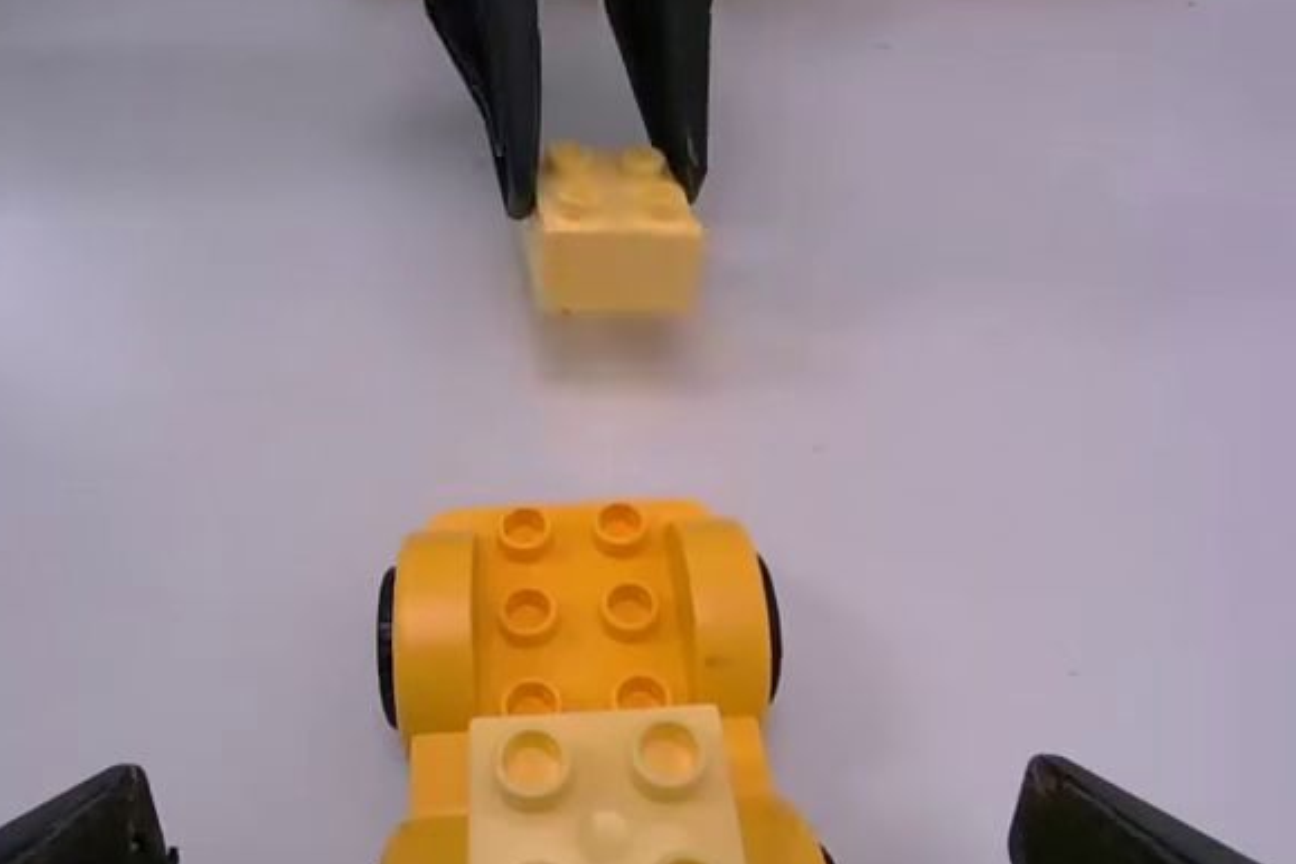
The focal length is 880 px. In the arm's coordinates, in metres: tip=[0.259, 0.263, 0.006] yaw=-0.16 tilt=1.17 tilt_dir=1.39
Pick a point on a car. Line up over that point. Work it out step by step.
Car: pixel (580, 652)
Where the gripper would land: (586, 837)
Gap right in the image: about 0.001 m
Gap up in the image: about 0.035 m
Image right, in the arm's axes = (cos(yaw), sin(yaw)) = (cos(-0.16), sin(-0.16)) = (0.987, -0.159)
Image up, in the arm's axes = (-sin(yaw), cos(yaw)) = (0.159, 0.987)
Move = gap right * image right + gap up * image up = 0.001 * (0.987, -0.159) + 0.035 * (0.159, 0.987) = (0.007, 0.034) m
Goal = tip + move = (0.259, 0.263) + (0.007, 0.034) = (0.266, 0.297) m
Length of the move = sqrt(0.007^2 + 0.034^2) = 0.035 m
Lined up before the move (within 0.02 m)? 0.035 >= 0.02, so no
